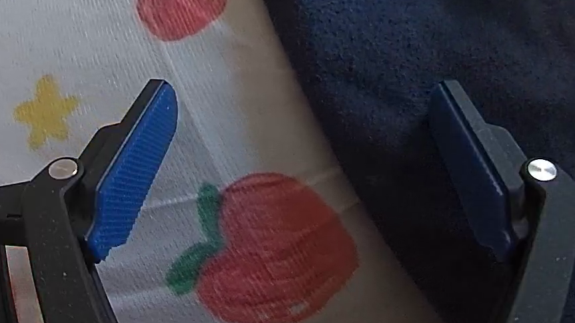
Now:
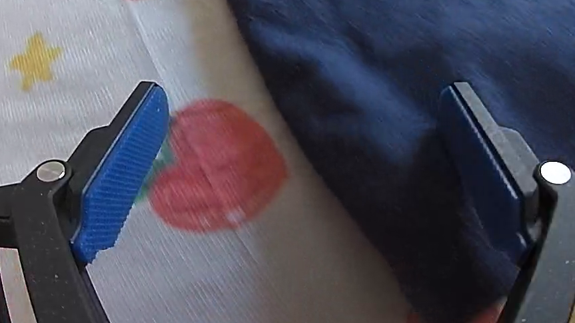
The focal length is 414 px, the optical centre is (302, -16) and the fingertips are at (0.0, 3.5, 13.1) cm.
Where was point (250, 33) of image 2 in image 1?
[313, 94]
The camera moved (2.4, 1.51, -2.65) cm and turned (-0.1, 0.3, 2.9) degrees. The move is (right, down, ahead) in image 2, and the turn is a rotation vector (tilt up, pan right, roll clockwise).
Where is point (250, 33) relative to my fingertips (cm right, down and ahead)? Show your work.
Match in image 1: (313, 94)
Lens distortion: small
Without the rotation = (313, 94) rotated by (0.1, -0.3, -2.9) degrees = (316, 93)
Parallax in x = 316 - 250 = 66 px
Pixels from centre = 316 - 302 = 14 px
Depth = (focal length * move right - pixels from centre * move ahead) / parallax = (414 * 2.4 - 14 * (-2.65)) / 66 = (993.6 - (-37.1)) / 66 = 1030.7 / 66 = 15.6 cm
Right of the camera = (x - centre x) * depth / focal length = (250 - 302) * 15.6 / 414 = -2.0 cm
Down from the camera = (y - centre y) * depth / focal length = (33 - (-16)) * 15.6 / 414 = 1.8 cm
From the fingertips = (right, down, depth) - fingertips = (-2.0, 1.8, 15.6) - (0.0, 3.5, 13.1) = (-2.0, -1.7, 2.5) cm
If I closed now, would that point be between the fingertips? no
